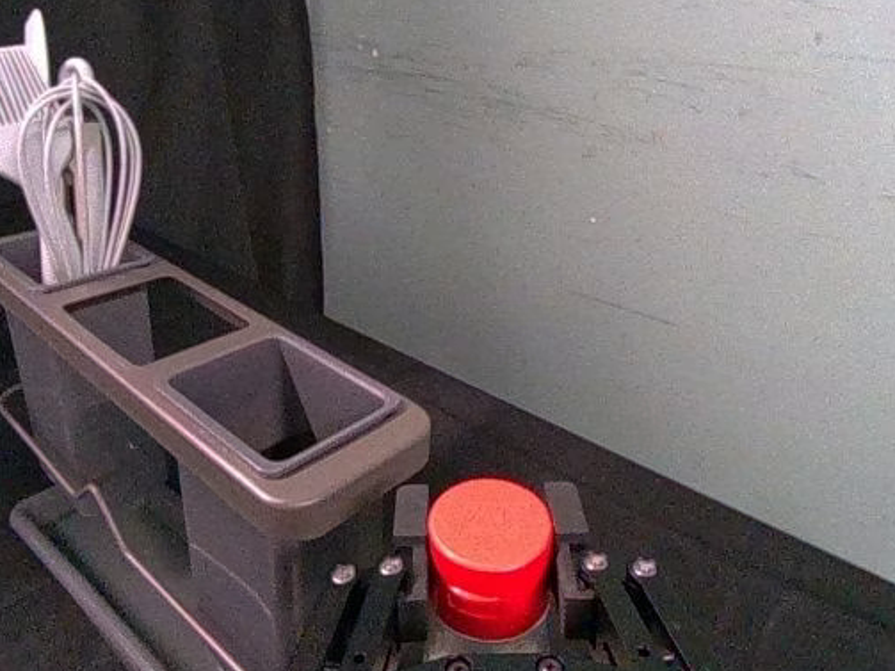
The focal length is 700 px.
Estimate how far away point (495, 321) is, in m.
0.911
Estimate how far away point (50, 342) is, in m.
0.266
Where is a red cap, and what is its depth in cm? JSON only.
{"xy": [491, 554], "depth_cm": 11.7}
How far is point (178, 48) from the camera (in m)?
0.893
